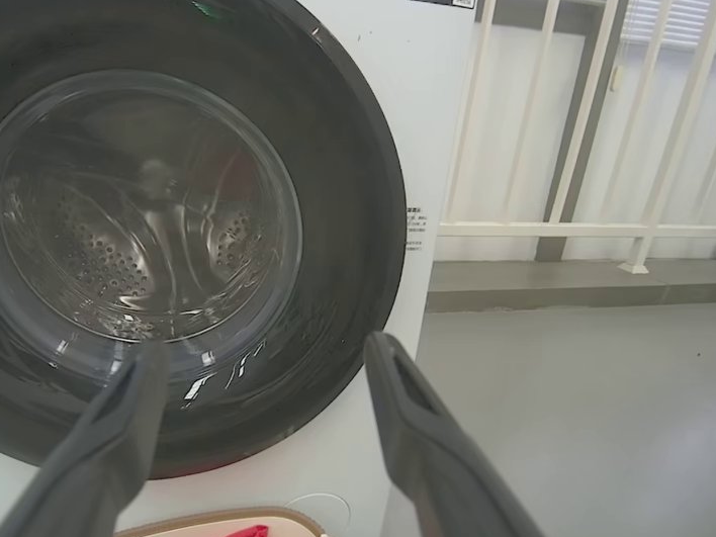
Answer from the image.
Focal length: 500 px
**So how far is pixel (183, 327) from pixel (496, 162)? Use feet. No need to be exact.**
Around 4 feet.

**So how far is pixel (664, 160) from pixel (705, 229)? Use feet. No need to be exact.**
Around 1 foot.

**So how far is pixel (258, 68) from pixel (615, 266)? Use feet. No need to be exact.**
Around 6 feet.

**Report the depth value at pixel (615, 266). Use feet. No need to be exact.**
Around 6 feet.

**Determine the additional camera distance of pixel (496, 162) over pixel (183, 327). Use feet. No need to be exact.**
Around 4 feet.

